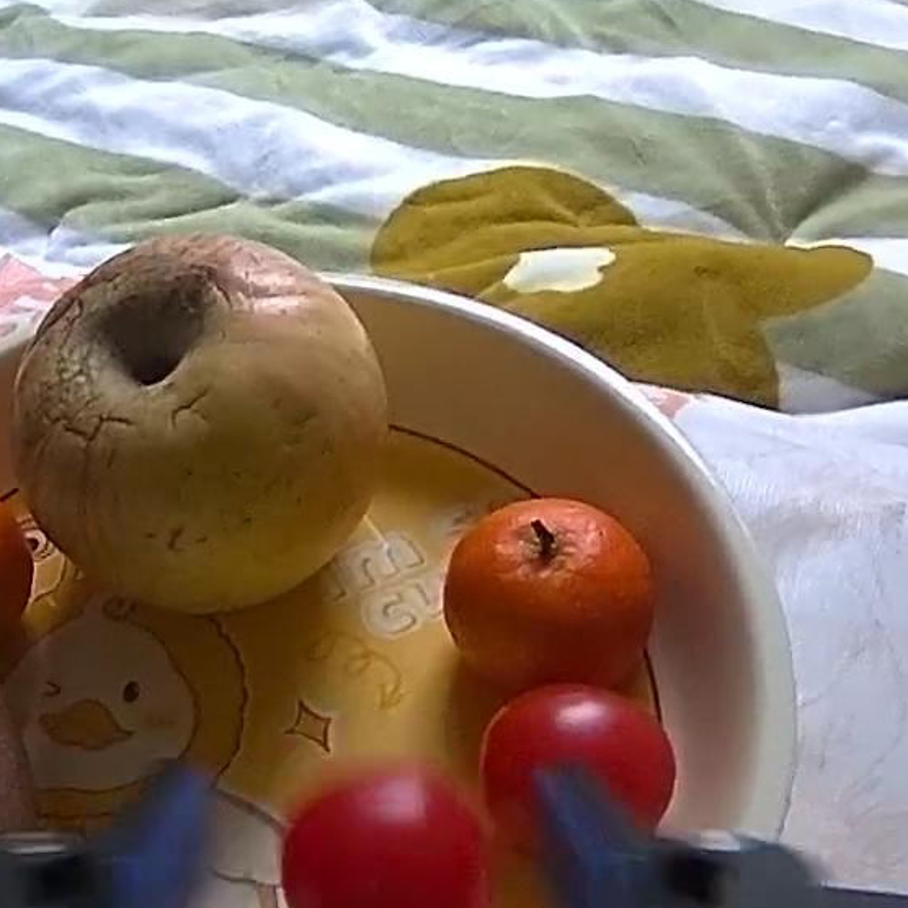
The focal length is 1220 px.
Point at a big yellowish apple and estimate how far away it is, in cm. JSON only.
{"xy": [198, 397], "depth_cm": 20.6}
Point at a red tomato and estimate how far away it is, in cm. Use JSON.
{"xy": [560, 722], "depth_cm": 19.8}
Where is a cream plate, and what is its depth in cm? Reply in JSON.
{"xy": [343, 670], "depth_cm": 23.8}
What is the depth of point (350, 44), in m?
0.77
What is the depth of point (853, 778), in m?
0.22
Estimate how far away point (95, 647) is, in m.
0.25
